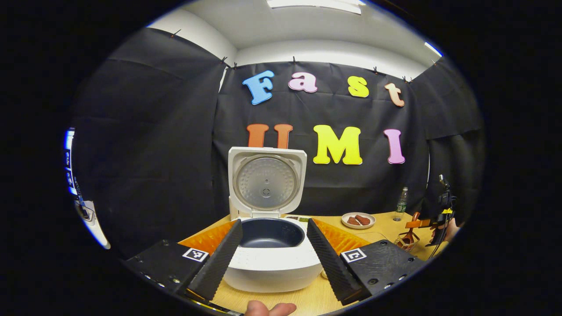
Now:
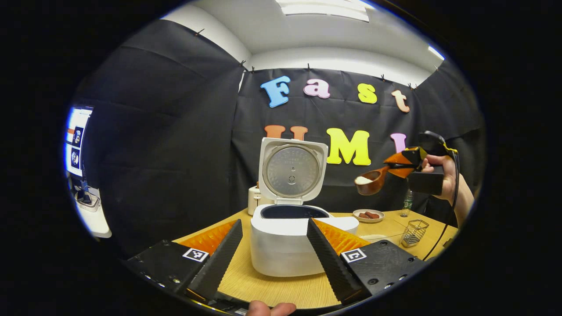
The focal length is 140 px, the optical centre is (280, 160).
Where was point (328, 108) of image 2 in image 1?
[315, 103]
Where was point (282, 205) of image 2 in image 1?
[258, 218]
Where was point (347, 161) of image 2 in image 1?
[336, 161]
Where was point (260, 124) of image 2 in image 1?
[242, 124]
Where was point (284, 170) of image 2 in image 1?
[257, 182]
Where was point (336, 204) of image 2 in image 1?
[324, 207]
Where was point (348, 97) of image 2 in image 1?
[338, 91]
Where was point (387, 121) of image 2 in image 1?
[380, 116]
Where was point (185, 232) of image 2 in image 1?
[175, 238]
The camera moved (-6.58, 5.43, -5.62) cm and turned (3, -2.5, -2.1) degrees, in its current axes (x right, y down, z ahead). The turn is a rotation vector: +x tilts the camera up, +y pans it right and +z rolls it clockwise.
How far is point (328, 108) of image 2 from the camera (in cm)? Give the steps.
Match in image 1: (315, 103)
Lens distortion: too large to triangulate
Depth ≈ 94.2 cm
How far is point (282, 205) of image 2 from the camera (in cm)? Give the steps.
Match in image 1: (258, 218)
Lens distortion: too large to triangulate
Depth ≈ 44.3 cm
